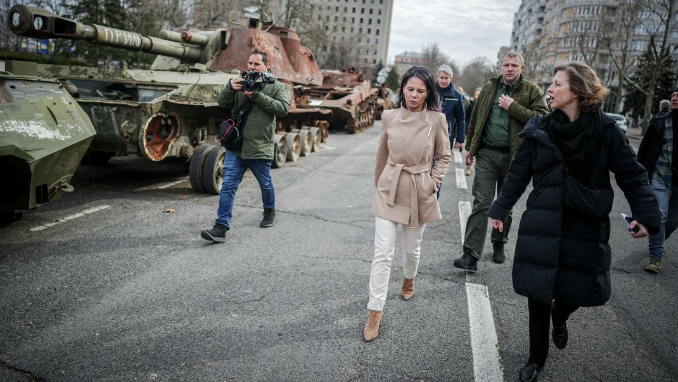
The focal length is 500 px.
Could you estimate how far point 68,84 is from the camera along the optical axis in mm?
6949

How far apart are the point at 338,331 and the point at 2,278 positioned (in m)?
2.76

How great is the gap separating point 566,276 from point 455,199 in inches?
212

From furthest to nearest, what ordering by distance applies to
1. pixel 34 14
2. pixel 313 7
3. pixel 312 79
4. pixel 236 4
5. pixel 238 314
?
pixel 313 7 > pixel 236 4 > pixel 312 79 > pixel 34 14 > pixel 238 314

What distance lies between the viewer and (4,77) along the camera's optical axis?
4.84 metres

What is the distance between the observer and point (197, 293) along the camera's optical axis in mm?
3924

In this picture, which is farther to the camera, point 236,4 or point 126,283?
point 236,4

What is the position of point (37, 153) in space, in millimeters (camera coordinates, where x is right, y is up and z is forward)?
(-2762, 345, 4590)

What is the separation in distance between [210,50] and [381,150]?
7573 mm

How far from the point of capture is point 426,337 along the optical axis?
3.41 meters

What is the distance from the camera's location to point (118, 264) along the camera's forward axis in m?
4.48

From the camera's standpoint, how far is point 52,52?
1153 inches

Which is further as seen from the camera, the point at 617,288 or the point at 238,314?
the point at 617,288

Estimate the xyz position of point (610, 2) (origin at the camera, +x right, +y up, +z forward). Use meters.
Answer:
(34.43, 23.83, 63.62)

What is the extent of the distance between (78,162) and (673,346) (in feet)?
18.8

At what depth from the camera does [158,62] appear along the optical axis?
10469mm

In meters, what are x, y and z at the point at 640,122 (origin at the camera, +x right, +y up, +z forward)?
(30.38, 6.87, 50.59)

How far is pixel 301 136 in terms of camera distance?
11734mm

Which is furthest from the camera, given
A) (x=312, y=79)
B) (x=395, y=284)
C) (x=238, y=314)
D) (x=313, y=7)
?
(x=313, y=7)

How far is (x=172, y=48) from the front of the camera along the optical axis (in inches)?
364

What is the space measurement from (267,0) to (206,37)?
93.9ft

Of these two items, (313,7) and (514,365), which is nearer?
(514,365)

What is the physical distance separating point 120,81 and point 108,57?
23.7 metres
